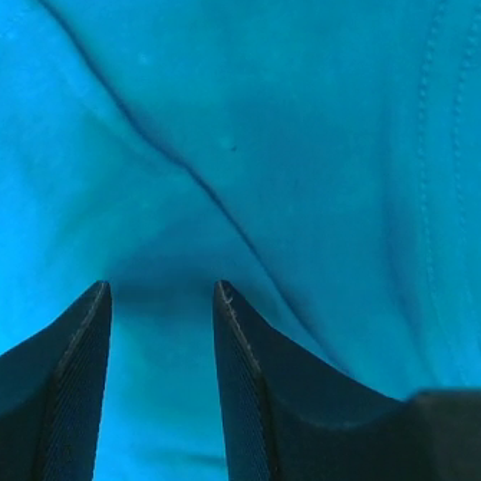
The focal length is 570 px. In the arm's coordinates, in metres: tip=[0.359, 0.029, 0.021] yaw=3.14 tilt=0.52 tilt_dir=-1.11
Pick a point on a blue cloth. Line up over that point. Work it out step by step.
Blue cloth: at (23, 85)
Where the gripper would land: (169, 276)
Error right in the picture ≈ -0.038 m
Error up in the picture ≈ 0.051 m
Picture right, in the arm's axes = (cos(yaw), sin(yaw)) = (cos(3.14), sin(3.14)) = (-1.000, 0.002)
Picture up, in the arm's axes = (-sin(yaw), cos(yaw)) = (-0.002, -1.000)
Move = error right * picture right + error up * picture up = -0.038 * (-1.000, 0.002) + 0.051 * (-0.002, -1.000) = (0.038, -0.051) m
Target = tip + move = (0.359, 0.029) + (0.038, -0.051) = (0.397, -0.022) m
Distance to move = sqrt(0.038^2 + (-0.051)^2) = 0.064 m
Lined up to begin with (within 0.02 m)? 0.064 >= 0.02, so no
